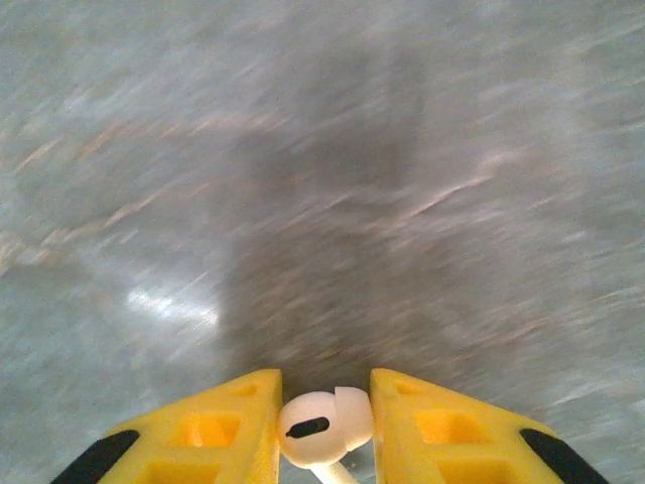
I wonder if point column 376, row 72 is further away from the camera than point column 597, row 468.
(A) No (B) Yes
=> A
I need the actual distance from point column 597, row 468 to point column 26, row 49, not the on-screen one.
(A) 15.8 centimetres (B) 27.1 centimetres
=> A
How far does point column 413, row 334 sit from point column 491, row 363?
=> 2.0 centimetres
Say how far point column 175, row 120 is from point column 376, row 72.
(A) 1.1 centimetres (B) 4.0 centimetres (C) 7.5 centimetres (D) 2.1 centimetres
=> B
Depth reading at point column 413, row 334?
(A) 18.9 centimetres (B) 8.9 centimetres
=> B
